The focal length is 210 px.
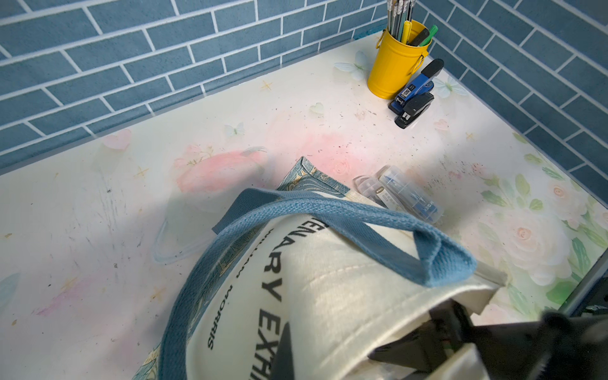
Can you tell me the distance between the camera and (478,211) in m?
0.434

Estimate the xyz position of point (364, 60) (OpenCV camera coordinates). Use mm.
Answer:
(181, -361, 581)

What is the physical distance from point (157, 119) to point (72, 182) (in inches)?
7.22

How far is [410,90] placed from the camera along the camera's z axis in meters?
0.471

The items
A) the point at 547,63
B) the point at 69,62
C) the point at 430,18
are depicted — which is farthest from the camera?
the point at 430,18

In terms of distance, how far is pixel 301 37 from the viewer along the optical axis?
21.37 inches

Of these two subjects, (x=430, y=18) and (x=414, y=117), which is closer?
(x=414, y=117)

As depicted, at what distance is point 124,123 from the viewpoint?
46.1 cm

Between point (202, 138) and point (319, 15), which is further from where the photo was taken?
point (319, 15)

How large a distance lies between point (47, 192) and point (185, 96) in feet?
0.996

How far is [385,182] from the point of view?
1.405ft

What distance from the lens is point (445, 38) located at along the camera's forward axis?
599 millimetres

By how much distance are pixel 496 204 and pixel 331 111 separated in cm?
39.9

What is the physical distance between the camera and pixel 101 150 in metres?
0.415

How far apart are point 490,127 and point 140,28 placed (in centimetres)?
76.9

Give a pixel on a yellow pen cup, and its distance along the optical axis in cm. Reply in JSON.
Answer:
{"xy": [395, 65], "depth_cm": 44.8}

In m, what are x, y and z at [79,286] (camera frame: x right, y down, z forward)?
(-0.332, 0.119, 0.321)

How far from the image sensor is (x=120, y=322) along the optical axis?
12.14 inches
